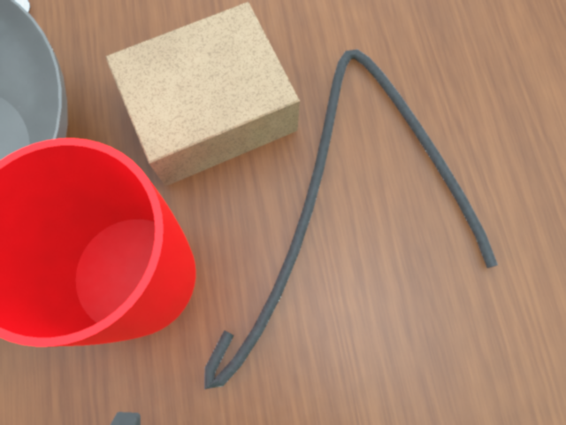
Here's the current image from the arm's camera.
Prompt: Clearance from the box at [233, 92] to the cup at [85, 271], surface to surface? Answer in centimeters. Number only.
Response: 1.8

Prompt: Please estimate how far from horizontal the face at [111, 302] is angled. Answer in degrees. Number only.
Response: 0

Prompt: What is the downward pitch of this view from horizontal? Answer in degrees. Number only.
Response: 74

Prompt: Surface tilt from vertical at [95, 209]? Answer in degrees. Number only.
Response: 4

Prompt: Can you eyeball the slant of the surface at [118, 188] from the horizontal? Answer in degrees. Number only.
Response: 87

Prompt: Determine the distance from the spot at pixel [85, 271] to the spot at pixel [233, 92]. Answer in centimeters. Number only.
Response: 13.0

